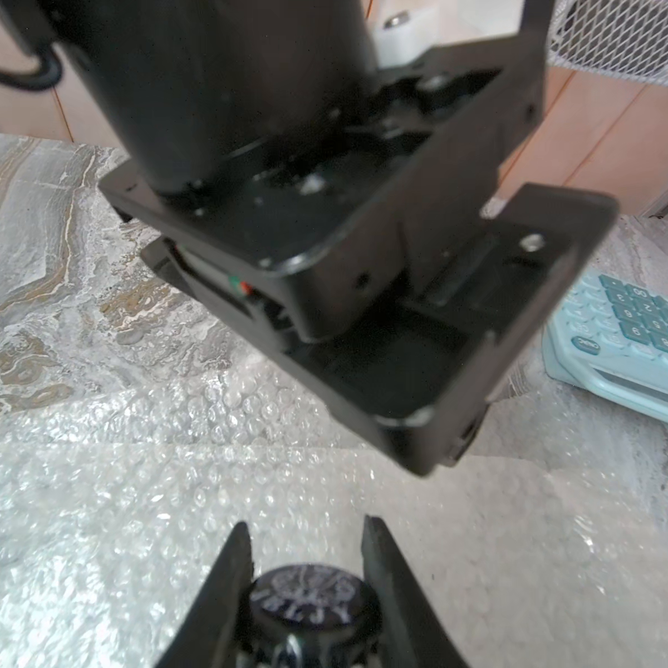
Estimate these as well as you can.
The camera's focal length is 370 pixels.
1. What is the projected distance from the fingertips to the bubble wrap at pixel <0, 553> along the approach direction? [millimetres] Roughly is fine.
37
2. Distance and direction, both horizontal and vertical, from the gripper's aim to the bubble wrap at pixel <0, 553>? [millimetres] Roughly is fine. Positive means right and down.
(-130, +59)
